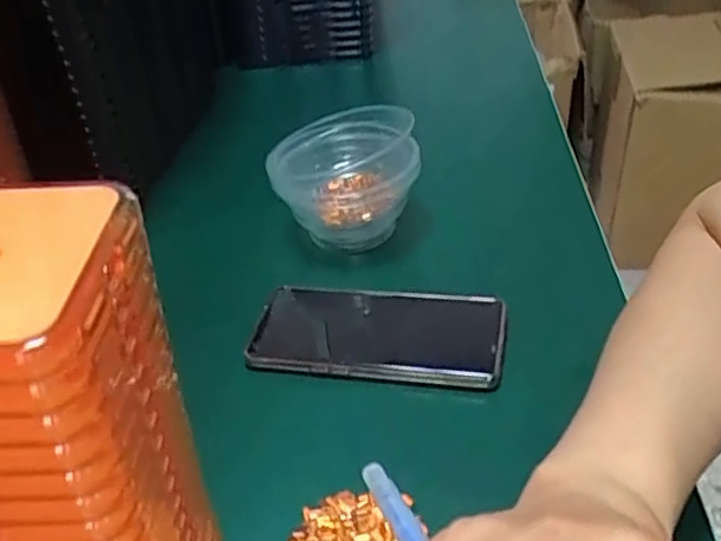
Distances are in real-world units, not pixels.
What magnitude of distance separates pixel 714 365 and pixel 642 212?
1.64m

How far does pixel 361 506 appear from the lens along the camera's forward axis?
1.235 feet

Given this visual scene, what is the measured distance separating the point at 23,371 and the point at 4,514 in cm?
5.7

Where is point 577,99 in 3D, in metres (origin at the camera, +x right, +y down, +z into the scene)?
(0.656, -0.517, 2.237)

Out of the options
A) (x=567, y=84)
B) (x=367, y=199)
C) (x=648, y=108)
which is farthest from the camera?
(x=567, y=84)

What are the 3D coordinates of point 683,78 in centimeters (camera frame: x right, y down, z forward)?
(84.6, -50.3, 193.6)

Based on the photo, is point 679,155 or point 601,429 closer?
point 601,429

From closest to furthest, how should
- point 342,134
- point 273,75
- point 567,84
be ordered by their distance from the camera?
point 342,134 < point 273,75 < point 567,84

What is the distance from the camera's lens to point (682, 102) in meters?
1.77

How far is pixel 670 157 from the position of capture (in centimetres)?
184.6

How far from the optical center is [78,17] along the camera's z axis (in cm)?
56.4

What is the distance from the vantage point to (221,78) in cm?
85.9

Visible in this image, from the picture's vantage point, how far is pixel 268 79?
0.92 metres

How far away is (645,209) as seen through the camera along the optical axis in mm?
1868

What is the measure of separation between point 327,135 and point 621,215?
55.40 inches

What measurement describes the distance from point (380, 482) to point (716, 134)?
6.012 ft

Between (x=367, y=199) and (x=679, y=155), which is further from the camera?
(x=679, y=155)

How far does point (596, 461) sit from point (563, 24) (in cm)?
263.4

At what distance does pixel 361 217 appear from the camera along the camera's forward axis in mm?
559

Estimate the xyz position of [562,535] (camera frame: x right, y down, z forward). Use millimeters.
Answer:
(55, 72, 200)

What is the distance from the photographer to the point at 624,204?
184.2cm

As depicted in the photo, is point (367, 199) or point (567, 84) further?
point (567, 84)
